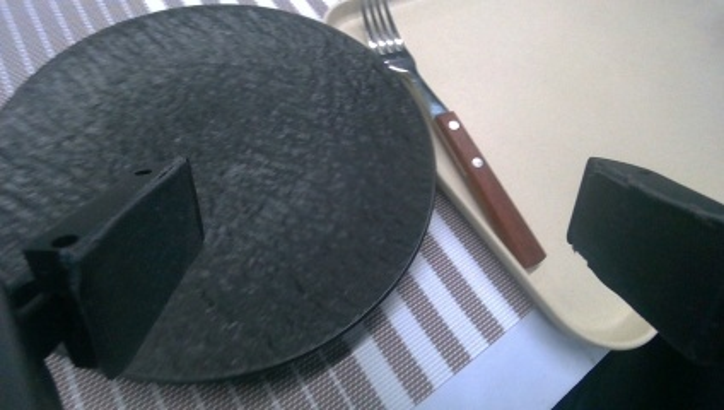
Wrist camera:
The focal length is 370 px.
Relative to the camera, is point <321, 84> nearer than the dark round plate seen at <221, 171>? Return a boolean. False
distance camera the fork seen at <461, 146>
Report lengths in mm. Leave out the unit. 212
I want to know how far point <371, 151> is from the camera. Report lengths in mm. Leave out the unit. 199
Which is farther out, point <122, 158> or point <163, 248>? point <122, 158>
